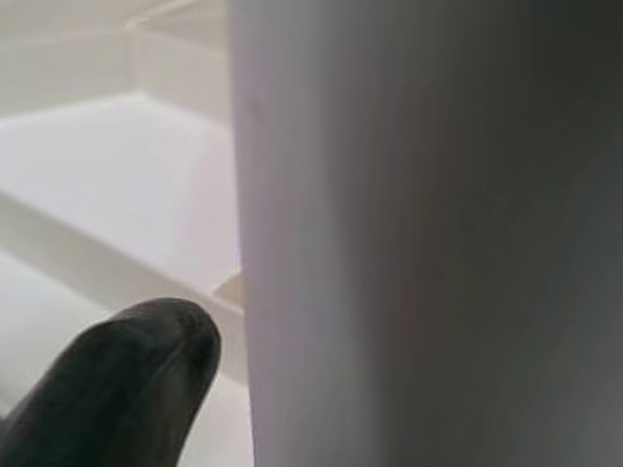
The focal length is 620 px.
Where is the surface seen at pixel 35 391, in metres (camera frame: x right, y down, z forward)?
(-0.030, 0.017, 0.068)

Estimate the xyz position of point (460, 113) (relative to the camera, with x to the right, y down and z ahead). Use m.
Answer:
(0.012, -0.009, 0.048)

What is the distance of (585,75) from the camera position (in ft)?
0.144

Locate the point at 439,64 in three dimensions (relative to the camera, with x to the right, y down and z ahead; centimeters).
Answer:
(1.0, -1.3, 4.9)

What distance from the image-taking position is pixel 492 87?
4.6 centimetres

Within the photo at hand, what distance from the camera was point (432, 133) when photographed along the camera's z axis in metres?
0.051

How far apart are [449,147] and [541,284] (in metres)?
0.014

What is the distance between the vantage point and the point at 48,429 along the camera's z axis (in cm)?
6.0

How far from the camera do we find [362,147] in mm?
59

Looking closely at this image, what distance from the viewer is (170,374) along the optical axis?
7.4 centimetres

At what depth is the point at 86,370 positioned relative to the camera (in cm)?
6.7

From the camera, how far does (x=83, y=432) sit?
0.203 ft

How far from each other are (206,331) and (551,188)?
0.047 meters

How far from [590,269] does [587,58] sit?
18 millimetres

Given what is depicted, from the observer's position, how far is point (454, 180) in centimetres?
5.0

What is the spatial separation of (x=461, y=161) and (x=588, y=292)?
0.053ft
